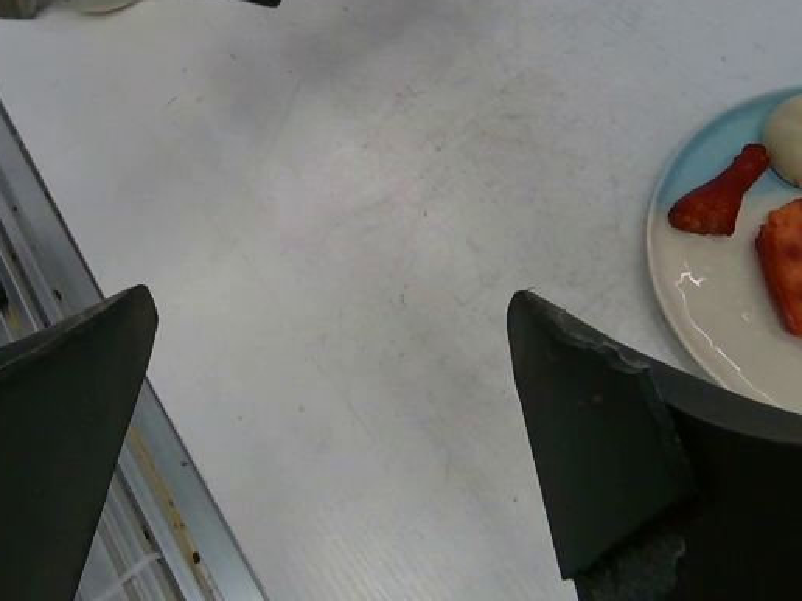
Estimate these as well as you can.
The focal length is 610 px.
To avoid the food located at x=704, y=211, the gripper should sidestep left.
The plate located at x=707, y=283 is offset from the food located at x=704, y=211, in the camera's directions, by 0.6 cm to the right, 3.8 cm down and 0.8 cm forward.
